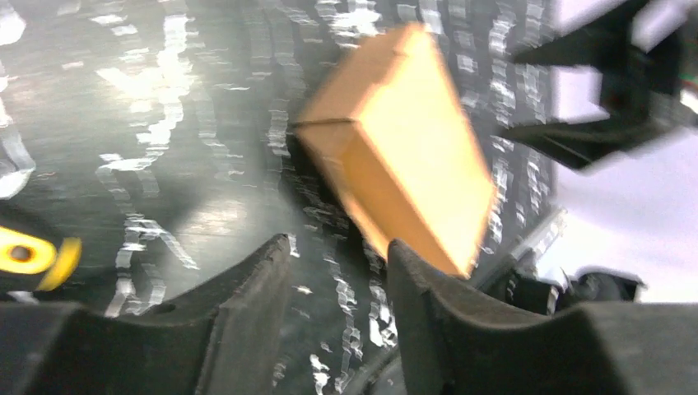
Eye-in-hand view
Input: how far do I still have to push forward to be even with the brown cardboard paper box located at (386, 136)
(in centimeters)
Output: 8.6 centimeters from the fingertips.
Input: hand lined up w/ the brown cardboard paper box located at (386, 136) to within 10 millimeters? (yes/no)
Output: no
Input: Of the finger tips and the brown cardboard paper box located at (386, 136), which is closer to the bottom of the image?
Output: The finger tips are closer to the bottom edge than the brown cardboard paper box located at (386, 136).
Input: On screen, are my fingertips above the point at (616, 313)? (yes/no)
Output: Yes.
